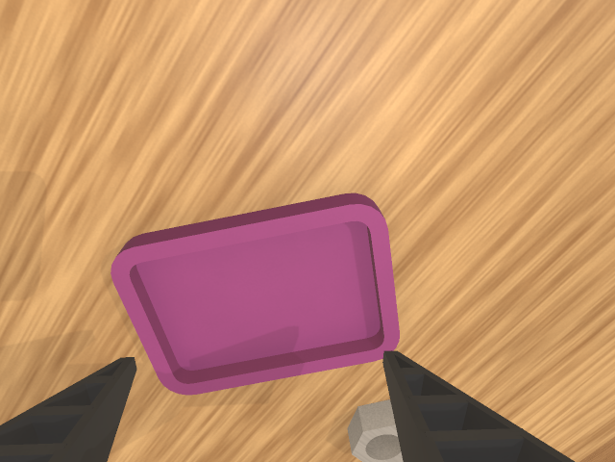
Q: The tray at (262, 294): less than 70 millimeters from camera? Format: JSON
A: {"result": false}
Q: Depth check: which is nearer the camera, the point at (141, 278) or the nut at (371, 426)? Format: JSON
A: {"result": "point at (141, 278)"}
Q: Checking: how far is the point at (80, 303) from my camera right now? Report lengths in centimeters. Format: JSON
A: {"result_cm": 15.6}
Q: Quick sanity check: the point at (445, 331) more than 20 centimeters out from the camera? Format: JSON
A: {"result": false}
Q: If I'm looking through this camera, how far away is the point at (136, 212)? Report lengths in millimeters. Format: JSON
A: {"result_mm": 142}
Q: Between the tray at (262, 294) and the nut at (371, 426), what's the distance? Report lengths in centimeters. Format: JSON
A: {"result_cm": 7.8}
